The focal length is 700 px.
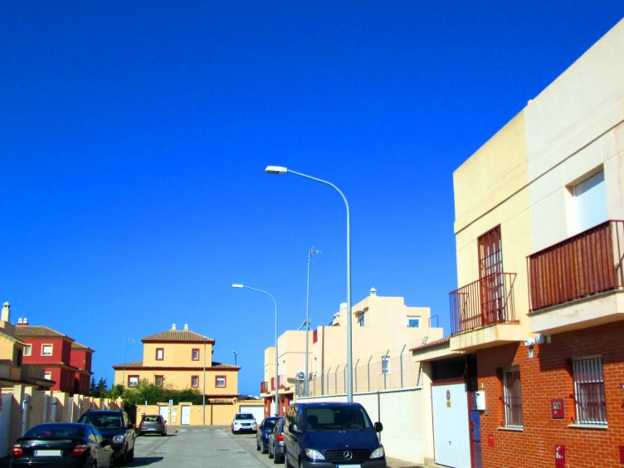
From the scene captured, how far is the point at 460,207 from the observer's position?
1730 centimetres

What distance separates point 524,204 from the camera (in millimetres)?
14024

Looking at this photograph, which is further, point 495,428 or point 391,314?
point 391,314

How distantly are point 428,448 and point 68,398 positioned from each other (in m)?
25.0

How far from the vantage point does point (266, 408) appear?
6982 centimetres

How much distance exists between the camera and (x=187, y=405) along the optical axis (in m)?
74.3

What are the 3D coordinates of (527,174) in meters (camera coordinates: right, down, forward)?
(4.29, -1.18, 13.92)

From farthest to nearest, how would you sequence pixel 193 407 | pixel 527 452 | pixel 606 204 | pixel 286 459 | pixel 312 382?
pixel 193 407, pixel 312 382, pixel 286 459, pixel 527 452, pixel 606 204

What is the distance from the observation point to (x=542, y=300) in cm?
1238

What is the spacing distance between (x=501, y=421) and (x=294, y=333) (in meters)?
48.8

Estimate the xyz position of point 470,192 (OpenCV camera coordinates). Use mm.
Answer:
(3798, -982, 16795)

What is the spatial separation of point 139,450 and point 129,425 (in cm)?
910

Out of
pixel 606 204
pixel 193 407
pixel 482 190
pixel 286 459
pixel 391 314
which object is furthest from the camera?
pixel 193 407

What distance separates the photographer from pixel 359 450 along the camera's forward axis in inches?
595

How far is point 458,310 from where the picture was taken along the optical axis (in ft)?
53.0

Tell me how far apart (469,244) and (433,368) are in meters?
4.81

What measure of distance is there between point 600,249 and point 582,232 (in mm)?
479

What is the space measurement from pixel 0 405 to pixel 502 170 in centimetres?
1744

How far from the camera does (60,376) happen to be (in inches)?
2544

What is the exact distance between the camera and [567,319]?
37.1ft

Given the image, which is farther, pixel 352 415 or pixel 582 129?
pixel 352 415

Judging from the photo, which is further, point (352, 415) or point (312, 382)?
point (312, 382)

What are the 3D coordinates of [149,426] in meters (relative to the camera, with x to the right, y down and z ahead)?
(-11.45, 13.57, 49.12)
